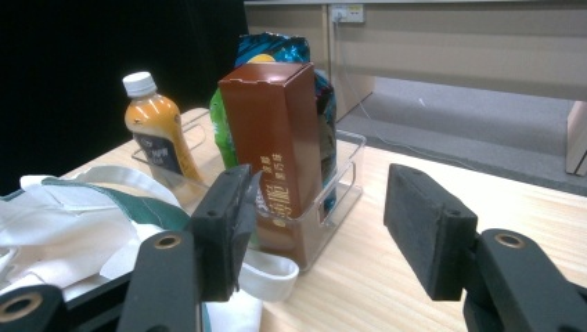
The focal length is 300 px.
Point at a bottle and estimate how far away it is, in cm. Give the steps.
Position in the image: (151, 116)
Edges: (137, 73), (170, 170)
Size in the image = √((170 − 137)² + (170 − 73)²) = 102 px
Actual size ≈ 11.1 cm
Distance = focal length × actual size ÷ size in the image = 300 × 11.1 ÷ 102 = 32.6 cm
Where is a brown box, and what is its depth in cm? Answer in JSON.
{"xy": [267, 89], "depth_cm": 19.7}
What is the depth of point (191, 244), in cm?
6.6
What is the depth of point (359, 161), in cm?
37.9
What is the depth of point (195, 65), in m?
1.48
